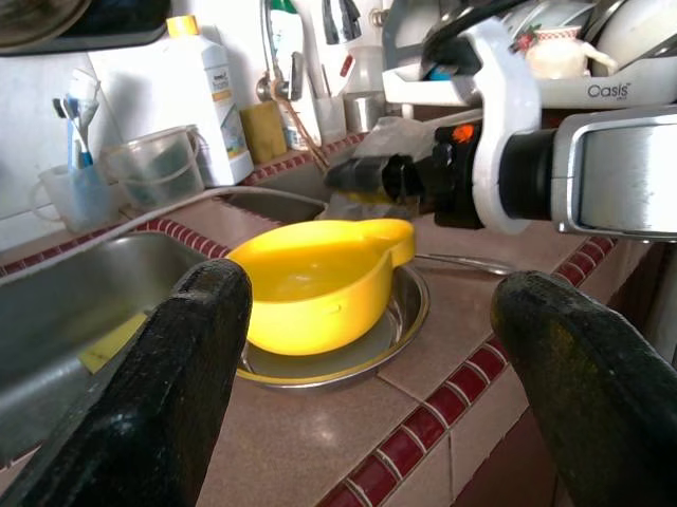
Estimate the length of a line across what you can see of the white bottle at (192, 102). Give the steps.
Actual size ≈ 8.7 cm
Edge pixels: (171, 108), (232, 94)
Size in pixels = √((232 − 171)² + (108 − 94)²) = 63 px
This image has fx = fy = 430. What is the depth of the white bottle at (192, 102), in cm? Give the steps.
Depth = focal length × actual size ÷ size in pixels = 430 × 8.7 ÷ 63 = 59.4 cm
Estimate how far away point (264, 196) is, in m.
0.666
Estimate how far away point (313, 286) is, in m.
0.298
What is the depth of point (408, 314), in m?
0.283
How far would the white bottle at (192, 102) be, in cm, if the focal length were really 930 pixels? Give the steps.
Depth = focal length × actual size ÷ size in pixels = 930 × 8.7 ÷ 63 = 128.4 cm
